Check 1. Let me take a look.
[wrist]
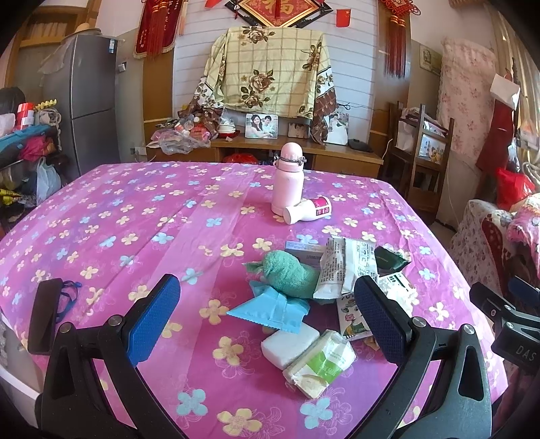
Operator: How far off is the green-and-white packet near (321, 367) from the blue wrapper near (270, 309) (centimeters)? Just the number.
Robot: 8.8
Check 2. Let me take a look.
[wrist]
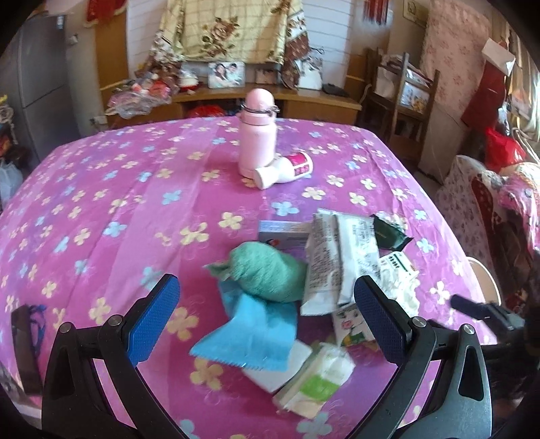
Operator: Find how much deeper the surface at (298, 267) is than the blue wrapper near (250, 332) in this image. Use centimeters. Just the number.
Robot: 6.5
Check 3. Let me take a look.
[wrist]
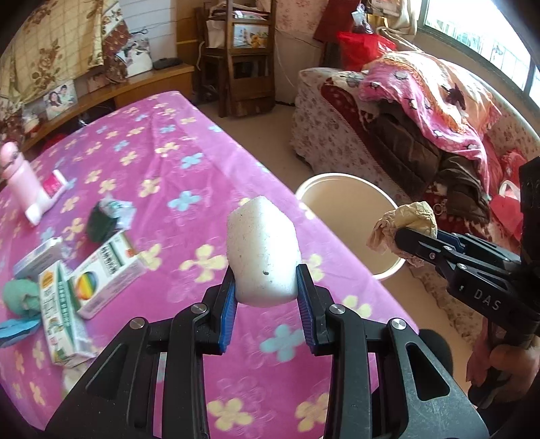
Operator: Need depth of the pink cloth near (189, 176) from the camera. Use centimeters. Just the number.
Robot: 29.7
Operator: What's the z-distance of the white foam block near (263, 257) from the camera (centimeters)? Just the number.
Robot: 9.9
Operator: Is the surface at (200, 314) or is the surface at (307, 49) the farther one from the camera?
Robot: surface at (307, 49)
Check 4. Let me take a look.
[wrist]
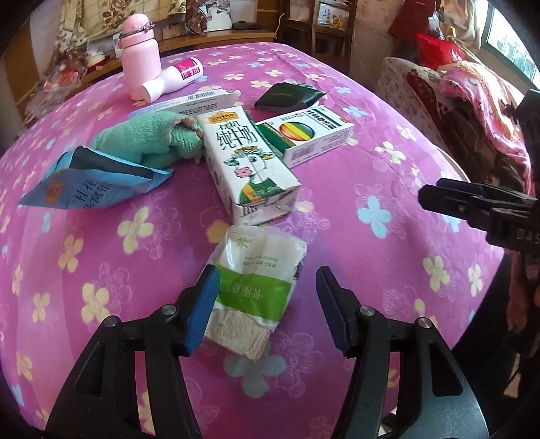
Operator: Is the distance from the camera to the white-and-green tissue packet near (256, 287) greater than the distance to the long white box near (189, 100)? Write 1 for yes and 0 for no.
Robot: 0
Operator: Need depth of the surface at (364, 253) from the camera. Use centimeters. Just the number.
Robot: 15.0
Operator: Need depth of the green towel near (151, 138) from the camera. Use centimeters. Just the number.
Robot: 13.8
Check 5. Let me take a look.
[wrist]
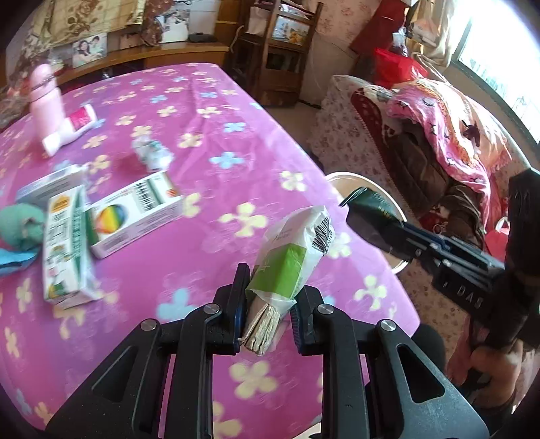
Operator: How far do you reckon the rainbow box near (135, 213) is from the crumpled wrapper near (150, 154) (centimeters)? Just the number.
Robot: 8.9
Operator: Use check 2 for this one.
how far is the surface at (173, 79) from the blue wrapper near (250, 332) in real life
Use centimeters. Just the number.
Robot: 148.6
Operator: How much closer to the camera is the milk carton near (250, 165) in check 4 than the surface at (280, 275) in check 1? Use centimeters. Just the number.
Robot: 11.5
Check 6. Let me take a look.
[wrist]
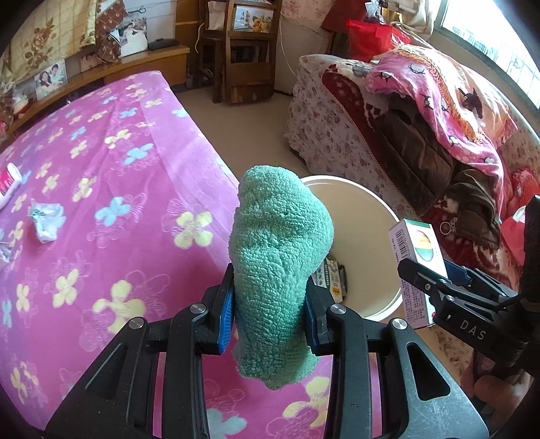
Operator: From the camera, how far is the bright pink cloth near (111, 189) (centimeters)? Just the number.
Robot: 18.4
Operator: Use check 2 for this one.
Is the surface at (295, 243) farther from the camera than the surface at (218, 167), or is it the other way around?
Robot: surface at (218, 167)
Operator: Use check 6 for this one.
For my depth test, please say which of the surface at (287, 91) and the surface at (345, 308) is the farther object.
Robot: surface at (287, 91)
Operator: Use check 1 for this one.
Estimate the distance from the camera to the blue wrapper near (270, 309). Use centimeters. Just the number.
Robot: 19.7
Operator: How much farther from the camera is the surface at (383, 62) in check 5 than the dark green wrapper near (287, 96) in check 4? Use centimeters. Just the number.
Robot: 47.0
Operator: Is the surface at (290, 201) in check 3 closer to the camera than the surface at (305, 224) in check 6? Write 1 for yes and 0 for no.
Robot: 0
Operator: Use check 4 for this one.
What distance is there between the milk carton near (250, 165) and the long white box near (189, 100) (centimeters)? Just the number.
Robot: 11.7
